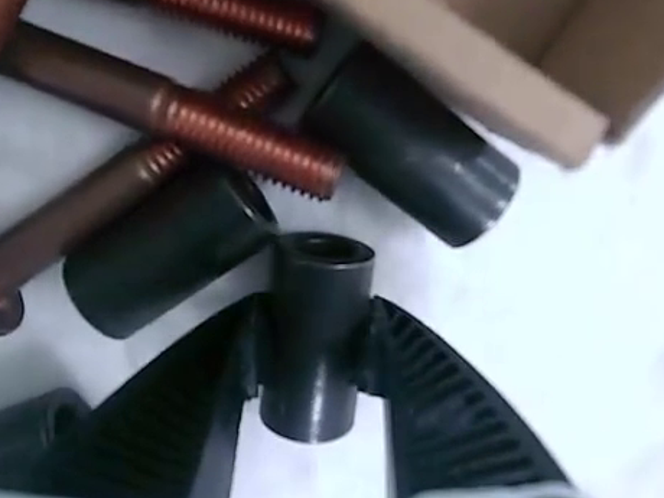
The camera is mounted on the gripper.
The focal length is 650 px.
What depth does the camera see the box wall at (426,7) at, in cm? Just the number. 7.6
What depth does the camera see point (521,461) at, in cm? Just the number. 8.8
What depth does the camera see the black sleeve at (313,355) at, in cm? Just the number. 11.6
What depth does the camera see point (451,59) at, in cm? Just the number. 7.8
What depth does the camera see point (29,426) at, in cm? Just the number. 11.8
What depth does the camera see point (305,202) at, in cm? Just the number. 12.4
